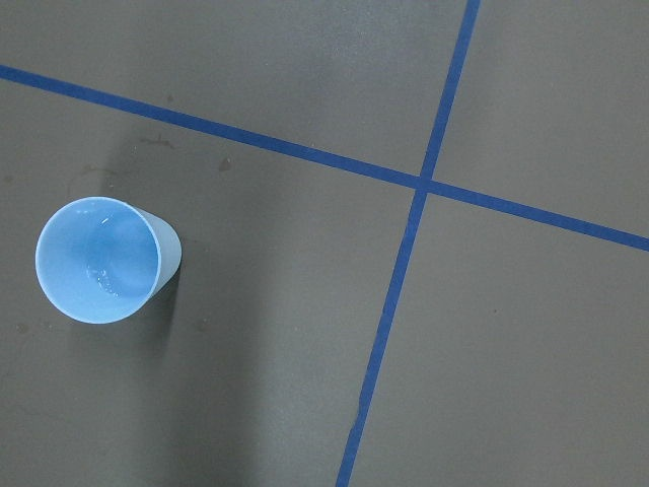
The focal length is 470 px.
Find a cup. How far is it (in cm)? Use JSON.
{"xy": [106, 254], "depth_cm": 35.7}
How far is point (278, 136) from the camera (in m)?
0.364
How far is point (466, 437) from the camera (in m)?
0.379
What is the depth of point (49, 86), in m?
0.358
